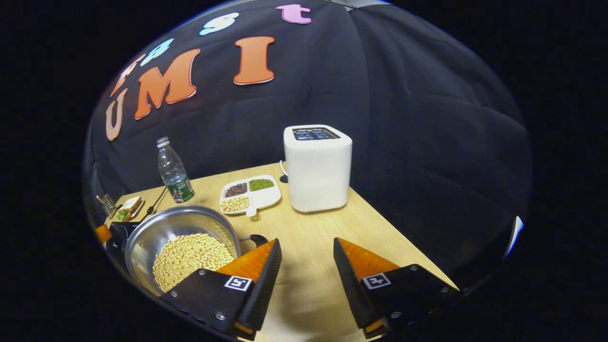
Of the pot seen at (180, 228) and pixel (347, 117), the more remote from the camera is pixel (347, 117).
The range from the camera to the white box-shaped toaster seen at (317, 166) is 253 mm.
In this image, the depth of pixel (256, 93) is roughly 521 mm.
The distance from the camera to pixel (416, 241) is 521 mm.
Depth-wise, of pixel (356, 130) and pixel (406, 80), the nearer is pixel (406, 80).
